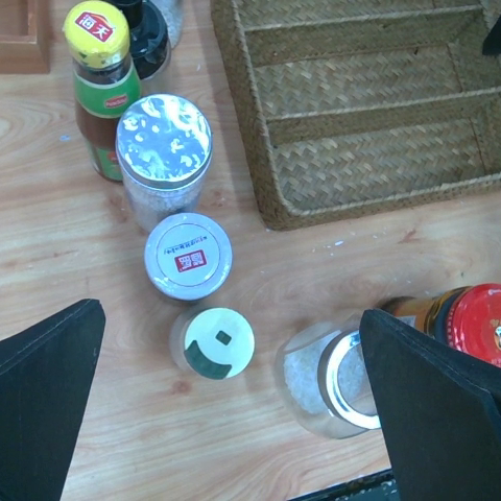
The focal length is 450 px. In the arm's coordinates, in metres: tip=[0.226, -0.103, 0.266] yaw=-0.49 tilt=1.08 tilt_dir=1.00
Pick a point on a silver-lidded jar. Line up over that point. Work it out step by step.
Silver-lidded jar: at (163, 133)
Going straight down, the gripper lands at: (196, 329)
Gap right in the image ≈ -0.027 m
Gap up in the image ≈ 0.112 m
Image right, in the arm's axes = (cos(yaw), sin(yaw)) = (cos(-0.49), sin(-0.49)) = (0.882, -0.471)
Image up, in the arm's axes = (-sin(yaw), cos(yaw)) = (0.471, 0.882)
Move = gap right × image right + gap up × image up = -0.027 × (0.882, -0.471) + 0.112 × (0.471, 0.882) = (0.029, 0.112) m
Goal = tip + move = (0.226, -0.103) + (0.029, 0.112) = (0.255, 0.009) m
Distance to move = √(0.029² + 0.112²) = 0.116 m
Lined up to begin with (within 0.02 m)? 0.116 ≥ 0.02, so no
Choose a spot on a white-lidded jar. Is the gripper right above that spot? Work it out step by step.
White-lidded jar: at (188, 251)
Going straight down, the gripper lands at: (196, 329)
Gap right in the image ≈ -0.007 m
Gap up in the image ≈ 0.054 m
Image right, in the arm's axes = (cos(yaw), sin(yaw)) = (cos(-0.49), sin(-0.49)) = (0.882, -0.471)
Image up, in the arm's axes = (-sin(yaw), cos(yaw)) = (0.471, 0.882)
Move = gap right × image right + gap up × image up = -0.007 × (0.882, -0.471) + 0.054 × (0.471, 0.882) = (0.019, 0.051) m
Goal = tip + move = (0.226, -0.103) + (0.019, 0.051) = (0.245, -0.052) m
Distance to move = √(0.019² + 0.051²) = 0.054 m
Lined up (within 0.02 m)? 0.054 ≥ 0.02, so no
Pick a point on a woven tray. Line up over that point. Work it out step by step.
Woven tray: at (394, 120)
Going straight down, the gripper lands at: (196, 329)
Gap right in the image ≈ 0.190 m
Gap up in the image ≈ 0.209 m
Image right, in the arm's axes = (cos(yaw), sin(yaw)) = (cos(-0.49), sin(-0.49)) = (0.882, -0.471)
Image up, in the arm's axes = (-sin(yaw), cos(yaw)) = (0.471, 0.882)
Move = gap right × image right + gap up × image up = 0.190 × (0.882, -0.471) + 0.209 × (0.471, 0.882) = (0.266, 0.095) m
Goal = tip + move = (0.226, -0.103) + (0.266, 0.095) = (0.492, -0.008) m
Distance to move = √(0.266² + 0.095²) = 0.282 m
Lined up to begin with (within 0.02 m)? 0.282 ≥ 0.02, so no
